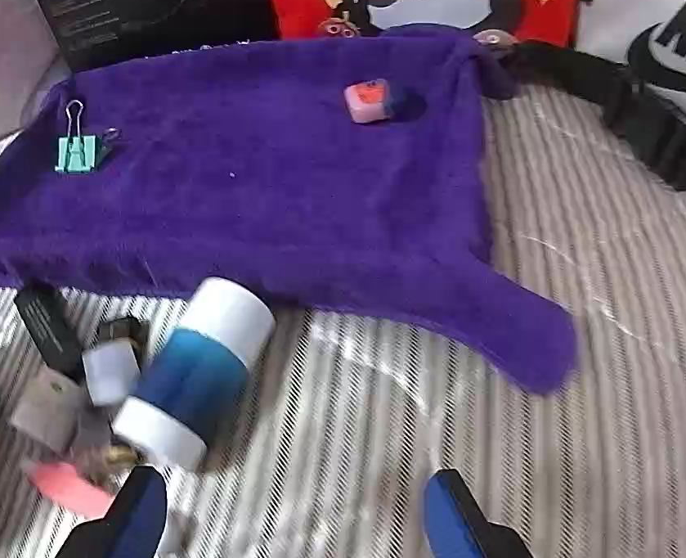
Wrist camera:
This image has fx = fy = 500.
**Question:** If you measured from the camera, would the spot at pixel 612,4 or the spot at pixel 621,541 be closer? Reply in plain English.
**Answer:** Depth-wise, of the spot at pixel 612,4 and the spot at pixel 621,541, the nearer is the spot at pixel 621,541.

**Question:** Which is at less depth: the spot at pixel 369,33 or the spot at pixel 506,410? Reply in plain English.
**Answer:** Between the spot at pixel 369,33 and the spot at pixel 506,410, the one more in the foreground is the spot at pixel 506,410.

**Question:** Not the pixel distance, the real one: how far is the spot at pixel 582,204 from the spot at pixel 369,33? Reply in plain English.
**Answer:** Going straight from the spot at pixel 582,204 to the spot at pixel 369,33 covers 8.0 inches.

